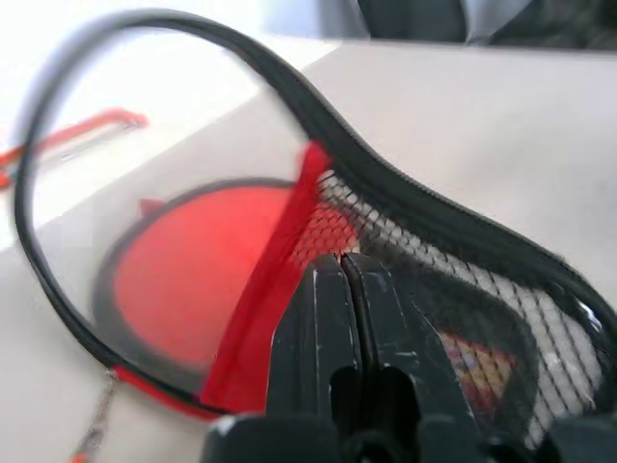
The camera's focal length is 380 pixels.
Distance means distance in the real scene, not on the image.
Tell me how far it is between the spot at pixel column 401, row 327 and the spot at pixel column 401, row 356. 6 mm or so.
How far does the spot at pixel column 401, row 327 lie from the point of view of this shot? I'd estimate 65 mm.
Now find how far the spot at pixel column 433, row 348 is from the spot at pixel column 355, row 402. They're about 16 mm apart.
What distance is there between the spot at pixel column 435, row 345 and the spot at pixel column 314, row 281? Straight line: 25 mm.
